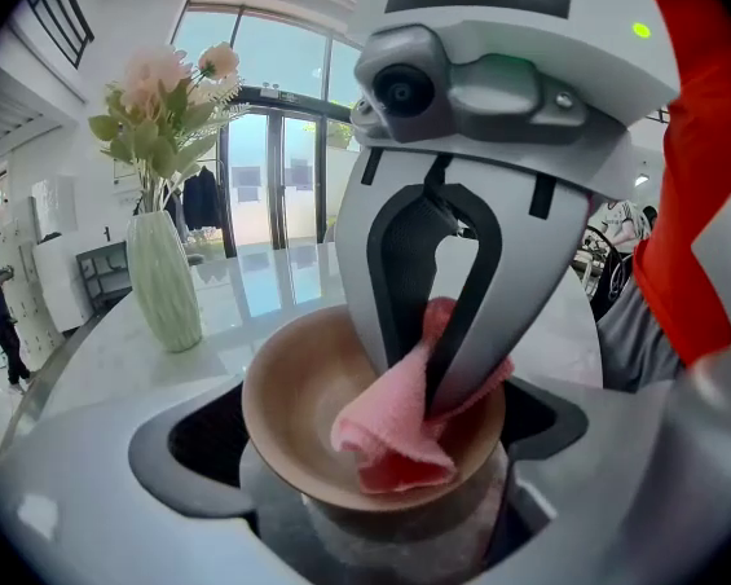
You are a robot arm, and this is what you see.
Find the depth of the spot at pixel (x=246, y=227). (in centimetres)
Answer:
267.7 centimetres
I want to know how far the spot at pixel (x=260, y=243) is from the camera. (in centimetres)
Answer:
290.9 centimetres
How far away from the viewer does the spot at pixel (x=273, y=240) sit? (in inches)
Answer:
119.1 inches
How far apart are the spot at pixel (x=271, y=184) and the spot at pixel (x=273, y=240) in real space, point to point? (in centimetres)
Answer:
89.9 centimetres
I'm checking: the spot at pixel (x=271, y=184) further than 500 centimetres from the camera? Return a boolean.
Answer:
False
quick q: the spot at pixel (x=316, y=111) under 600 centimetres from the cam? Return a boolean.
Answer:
True
